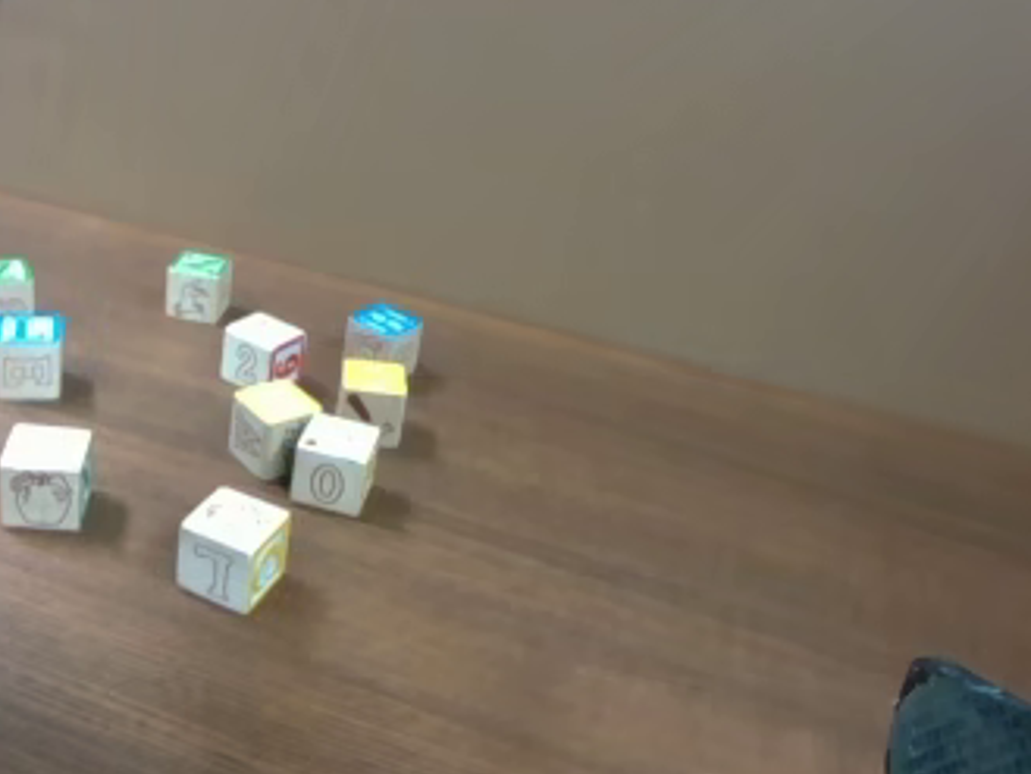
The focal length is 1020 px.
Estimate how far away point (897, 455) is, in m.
0.55
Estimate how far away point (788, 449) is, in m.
0.54
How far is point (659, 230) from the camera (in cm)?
59.5
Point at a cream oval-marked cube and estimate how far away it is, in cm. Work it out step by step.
Location: (45, 459)
Opposite edges: (43, 526), (48, 426)
Apparent span = sqrt((48 - 43)^2 + (526 - 426)^2) = 100 px
Real span ≈ 3.8 cm
Distance = focal length * real span / apparent span = 1020 * 3.8 / 100 = 38.8 cm
